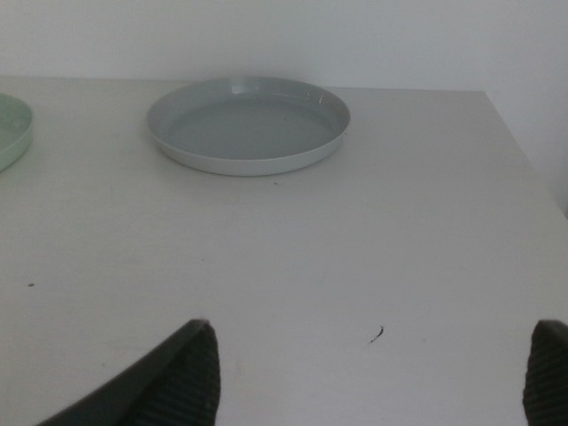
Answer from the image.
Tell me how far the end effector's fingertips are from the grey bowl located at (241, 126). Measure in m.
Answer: Roughly 0.434 metres.
